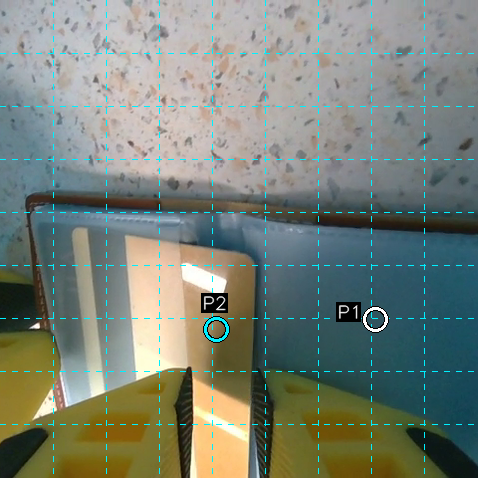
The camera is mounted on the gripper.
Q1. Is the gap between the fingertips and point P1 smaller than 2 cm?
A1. no

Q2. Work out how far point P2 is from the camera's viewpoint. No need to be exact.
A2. 9 cm

